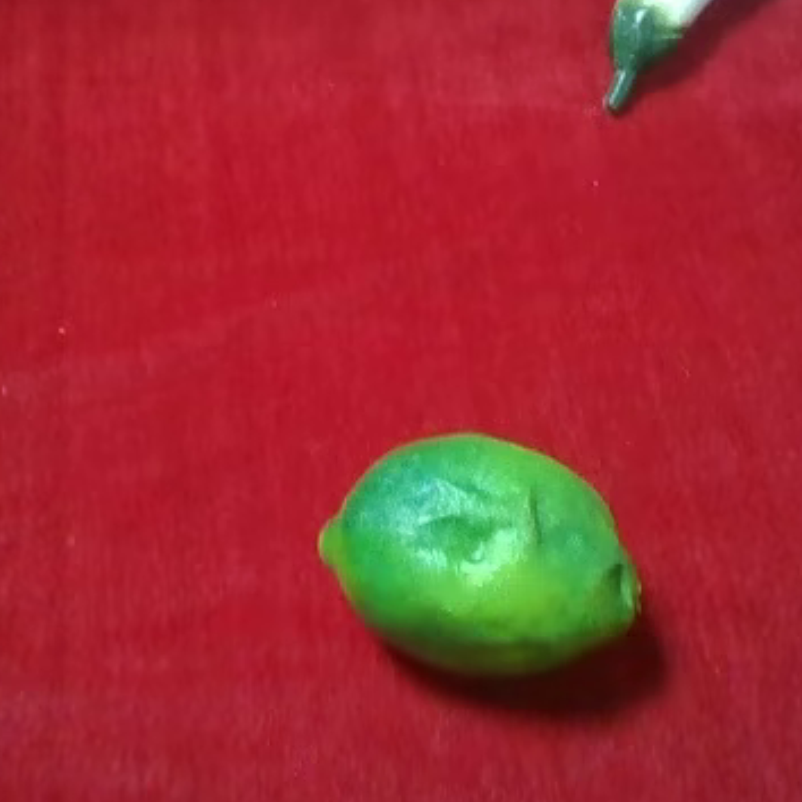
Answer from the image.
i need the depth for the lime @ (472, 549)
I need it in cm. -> 35.5 centimeters.
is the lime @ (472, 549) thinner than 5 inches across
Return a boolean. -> True
